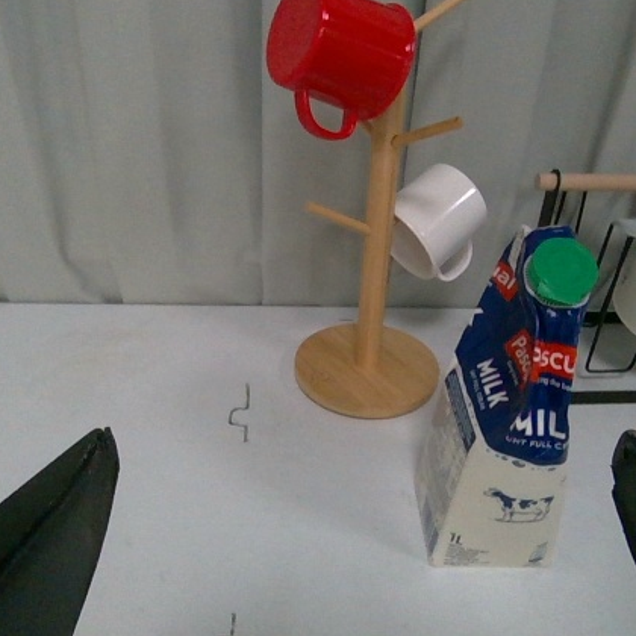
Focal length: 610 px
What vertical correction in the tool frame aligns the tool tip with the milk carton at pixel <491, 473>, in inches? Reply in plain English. The gripper's vertical error to the milk carton at pixel <491, 473>, expressed in its own frame, is 6.4 inches down.
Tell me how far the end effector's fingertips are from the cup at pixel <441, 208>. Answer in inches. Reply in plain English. Distance from the claw tips to the cup at pixel <441, 208> is estimated at 15.1 inches.
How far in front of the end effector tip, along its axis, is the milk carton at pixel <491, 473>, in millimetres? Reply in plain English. The fingertips would draw level with the milk carton at pixel <491, 473> after a forward move of 150 millimetres.
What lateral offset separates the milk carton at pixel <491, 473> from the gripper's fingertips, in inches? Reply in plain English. The arm's lateral step to align the jaws with the milk carton at pixel <491, 473> is 3.6 inches to the right.
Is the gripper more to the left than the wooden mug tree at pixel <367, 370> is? Yes
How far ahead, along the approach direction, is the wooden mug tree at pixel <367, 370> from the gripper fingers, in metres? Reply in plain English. Depth-wise, along the approach, the wooden mug tree at pixel <367, 370> lies in front of the fingers by 0.344 metres.
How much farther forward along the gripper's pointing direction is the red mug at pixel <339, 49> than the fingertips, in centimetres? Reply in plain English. The red mug at pixel <339, 49> lies ahead of the gripper tips, along the gripper axis, by 29.5 centimetres.
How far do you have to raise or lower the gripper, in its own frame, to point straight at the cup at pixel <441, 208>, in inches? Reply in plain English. The TCP, moving up or down in the gripper frame to center on the cup at pixel <441, 208>, needs to go 3.7 inches down.
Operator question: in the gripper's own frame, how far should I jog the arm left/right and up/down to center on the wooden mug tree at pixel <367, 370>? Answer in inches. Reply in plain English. The in-plane displacement from the gripper axis to the wooden mug tree at pixel <367, 370> amounts to 2.0 inches to the right and 9.3 inches down.
